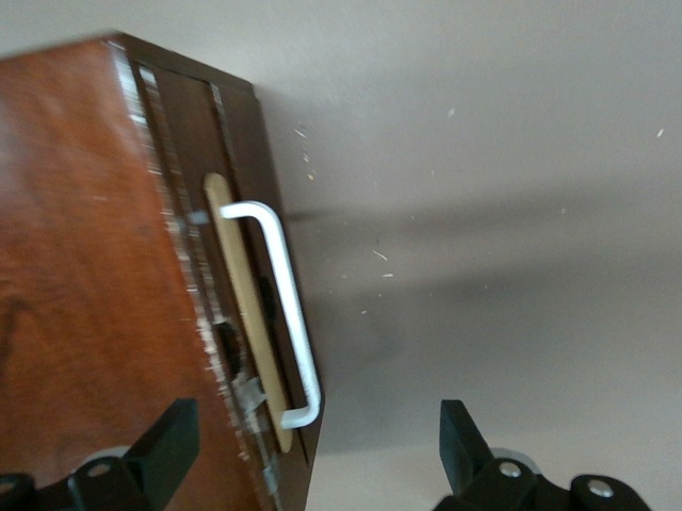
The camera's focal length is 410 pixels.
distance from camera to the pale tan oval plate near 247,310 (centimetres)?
26.5
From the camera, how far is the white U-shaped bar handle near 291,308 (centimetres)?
26.5
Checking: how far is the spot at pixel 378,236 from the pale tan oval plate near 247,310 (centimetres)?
18.7
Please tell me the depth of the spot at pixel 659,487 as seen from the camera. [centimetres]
47.8
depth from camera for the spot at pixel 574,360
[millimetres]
439
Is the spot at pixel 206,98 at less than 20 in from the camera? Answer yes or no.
yes
